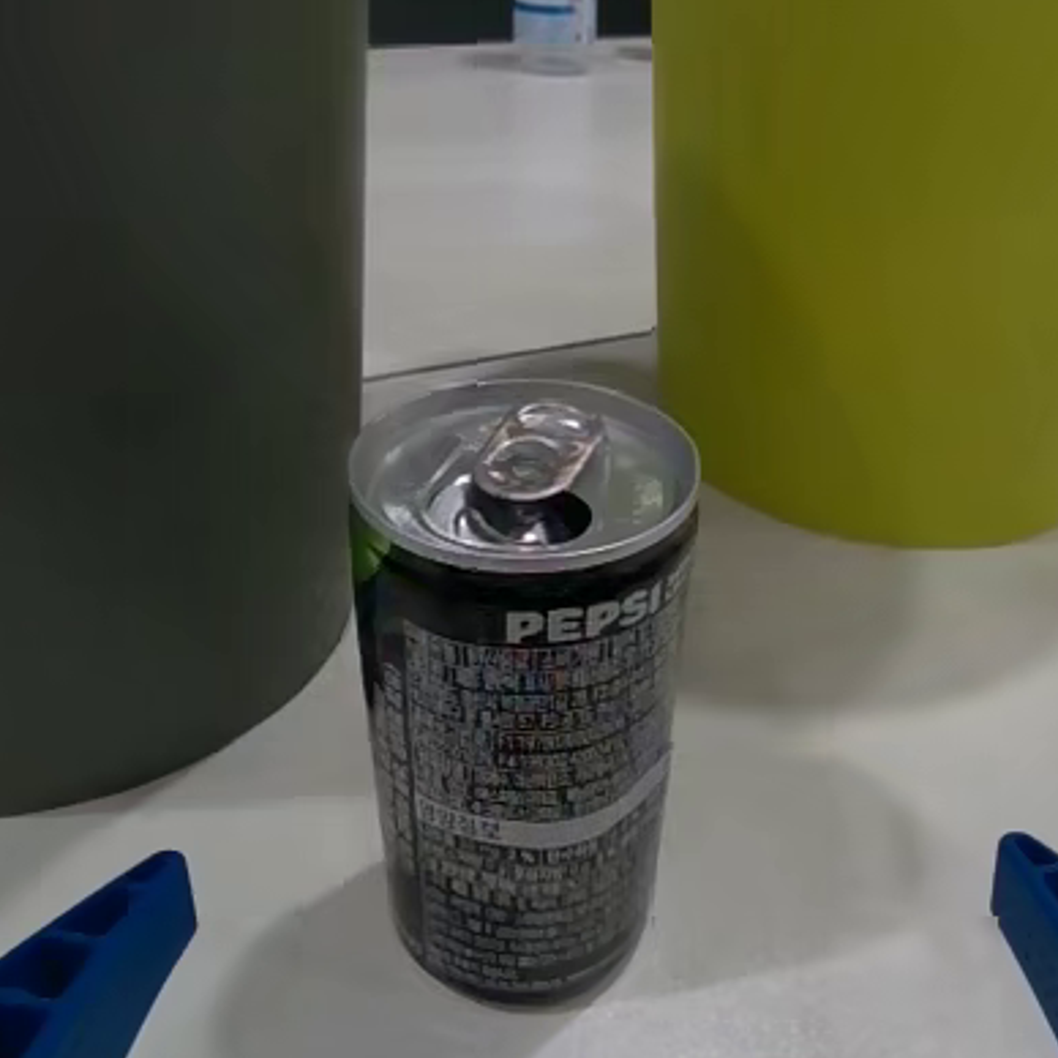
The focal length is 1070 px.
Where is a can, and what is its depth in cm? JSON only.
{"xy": [519, 601], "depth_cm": 14.3}
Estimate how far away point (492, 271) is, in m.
0.493
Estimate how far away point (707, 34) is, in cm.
27.1
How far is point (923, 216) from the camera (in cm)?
26.3
